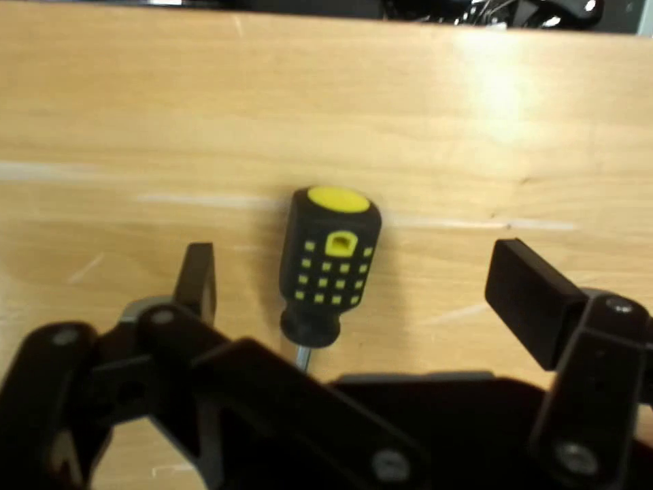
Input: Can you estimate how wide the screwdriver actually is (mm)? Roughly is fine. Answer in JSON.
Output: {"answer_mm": 32}
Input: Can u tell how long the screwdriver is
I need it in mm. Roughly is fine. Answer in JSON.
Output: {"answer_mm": 66}
